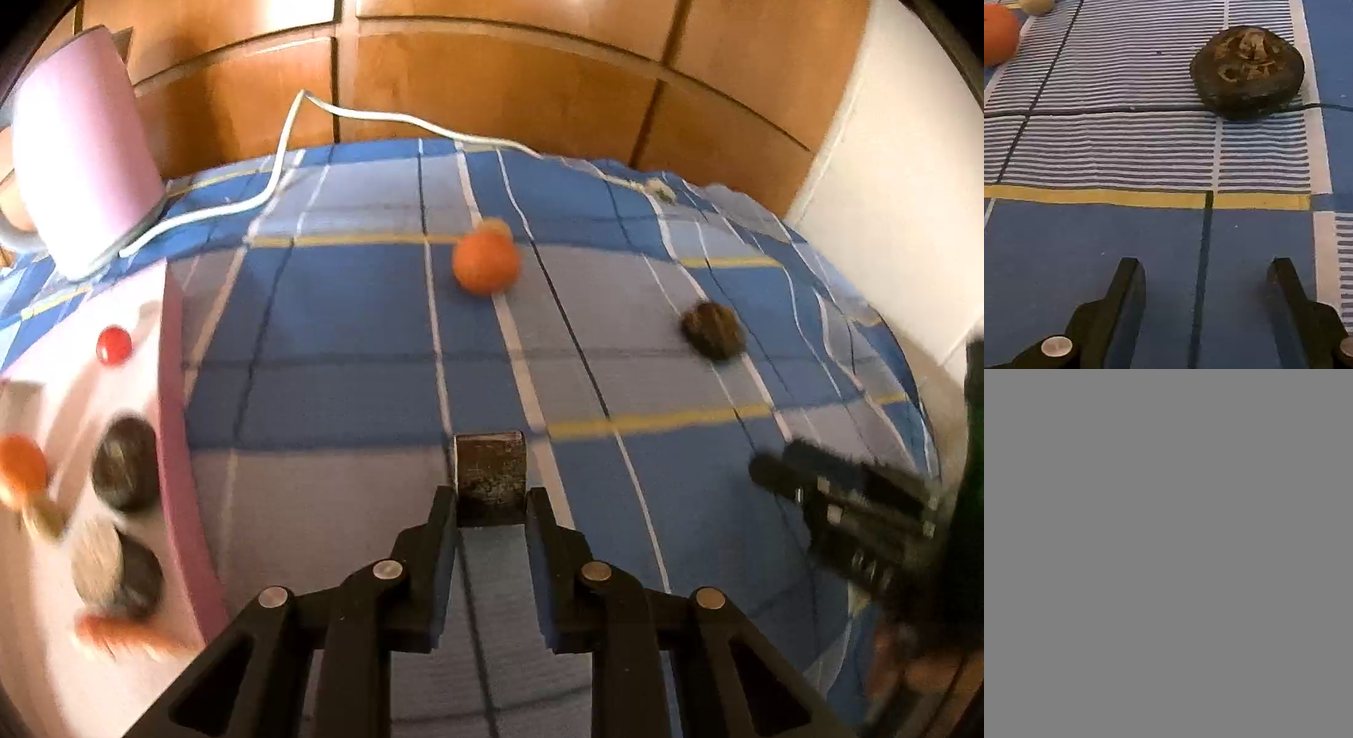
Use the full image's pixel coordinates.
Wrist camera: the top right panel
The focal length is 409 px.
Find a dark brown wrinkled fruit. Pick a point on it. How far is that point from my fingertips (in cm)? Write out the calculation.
Where the fingertips would meet: pixel (1208, 272), depth ≈ 12.9 cm
Dark brown wrinkled fruit: pixel (1247, 72), depth ≈ 15.9 cm
Forward = object depth - fingertip depth = 15.9 - 12.9 = 3.0 cm
Right of the fingertips ≈ 1.6 cm
Down from the fingertips ≈ -7.1 cm
Total distance = √(forward² + right² + down²) = √(3.0² + 1.6² + (-7.1)²) = 7.9 cm
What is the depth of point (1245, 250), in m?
0.136
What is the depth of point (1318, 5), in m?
0.218
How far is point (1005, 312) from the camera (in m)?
0.128
